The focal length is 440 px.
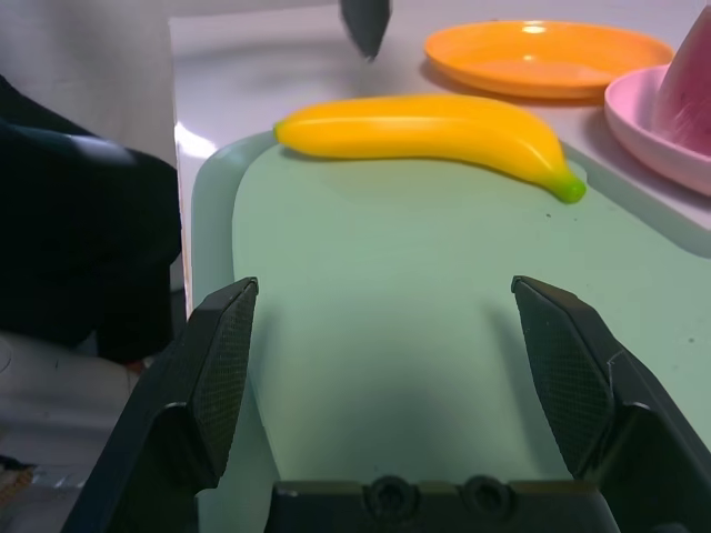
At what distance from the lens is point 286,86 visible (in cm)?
38.4

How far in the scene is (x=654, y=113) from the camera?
0.251 m

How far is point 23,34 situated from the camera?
0.907 meters

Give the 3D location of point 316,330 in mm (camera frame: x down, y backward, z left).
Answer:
(23, -161, 12)

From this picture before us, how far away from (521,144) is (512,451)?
0.159 m

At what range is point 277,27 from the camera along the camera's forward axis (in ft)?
1.891

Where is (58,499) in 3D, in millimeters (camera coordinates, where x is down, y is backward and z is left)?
(206, -383, 258)

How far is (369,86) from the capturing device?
1.240ft

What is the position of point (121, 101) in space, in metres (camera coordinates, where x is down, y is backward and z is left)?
(-0.384, -1.008, 0.530)

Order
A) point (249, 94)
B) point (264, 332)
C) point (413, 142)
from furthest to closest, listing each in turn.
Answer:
point (249, 94), point (413, 142), point (264, 332)

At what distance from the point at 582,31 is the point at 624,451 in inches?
18.44

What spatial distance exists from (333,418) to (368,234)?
99mm

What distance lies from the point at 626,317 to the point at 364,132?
0.159 meters

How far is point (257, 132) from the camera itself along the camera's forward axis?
0.309 m

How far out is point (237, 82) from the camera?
1.288 ft

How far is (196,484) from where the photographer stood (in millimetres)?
84

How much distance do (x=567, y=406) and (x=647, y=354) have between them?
7.4cm

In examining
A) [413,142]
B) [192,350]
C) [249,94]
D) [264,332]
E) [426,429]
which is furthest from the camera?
[249,94]

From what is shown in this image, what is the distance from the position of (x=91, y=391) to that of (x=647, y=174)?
474 mm

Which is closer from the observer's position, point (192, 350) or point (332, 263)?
point (192, 350)

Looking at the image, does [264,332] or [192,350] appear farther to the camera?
[264,332]

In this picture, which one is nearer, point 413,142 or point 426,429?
point 426,429

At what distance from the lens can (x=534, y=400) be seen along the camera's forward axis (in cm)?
13.4
